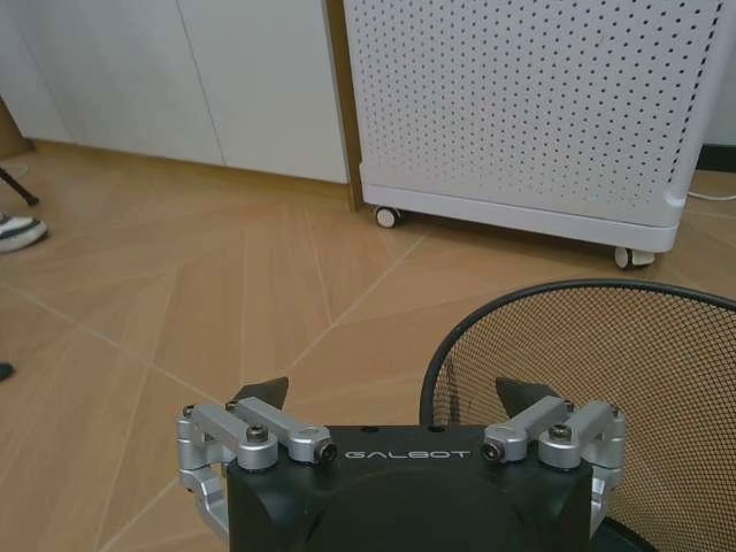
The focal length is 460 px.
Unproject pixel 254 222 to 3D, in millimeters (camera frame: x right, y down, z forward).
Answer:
(-274, -141, 1064)

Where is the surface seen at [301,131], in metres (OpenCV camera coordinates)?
(-0.152, -0.330, 0.990)

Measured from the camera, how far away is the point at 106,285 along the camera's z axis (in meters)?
0.891

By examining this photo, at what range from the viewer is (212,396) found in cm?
60.8

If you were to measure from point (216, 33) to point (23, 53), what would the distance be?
3.166ft

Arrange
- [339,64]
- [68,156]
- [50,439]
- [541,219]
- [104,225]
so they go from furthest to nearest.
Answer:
[68,156], [104,225], [339,64], [541,219], [50,439]

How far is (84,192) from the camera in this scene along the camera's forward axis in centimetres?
138.3

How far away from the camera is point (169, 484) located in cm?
50.2

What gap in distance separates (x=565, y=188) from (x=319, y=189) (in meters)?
0.621

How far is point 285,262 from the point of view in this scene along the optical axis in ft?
2.937

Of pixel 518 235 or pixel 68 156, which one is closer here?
pixel 518 235

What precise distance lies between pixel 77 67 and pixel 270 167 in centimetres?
76.2

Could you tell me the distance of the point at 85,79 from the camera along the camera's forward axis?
4.413ft

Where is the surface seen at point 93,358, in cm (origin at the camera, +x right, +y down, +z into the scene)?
(-43.6, 11.9, 70.4)

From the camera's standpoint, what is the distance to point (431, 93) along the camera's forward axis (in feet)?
2.457

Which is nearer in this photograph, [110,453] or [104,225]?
[110,453]

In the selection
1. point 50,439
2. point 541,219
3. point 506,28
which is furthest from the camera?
point 541,219

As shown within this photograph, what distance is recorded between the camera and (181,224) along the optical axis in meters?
1.101

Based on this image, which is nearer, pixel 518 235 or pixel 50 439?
pixel 50 439

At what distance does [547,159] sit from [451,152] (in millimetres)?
163

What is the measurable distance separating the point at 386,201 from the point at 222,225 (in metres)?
0.413

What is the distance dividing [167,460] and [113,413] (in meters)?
0.133

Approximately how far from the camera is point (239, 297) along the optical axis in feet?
2.650
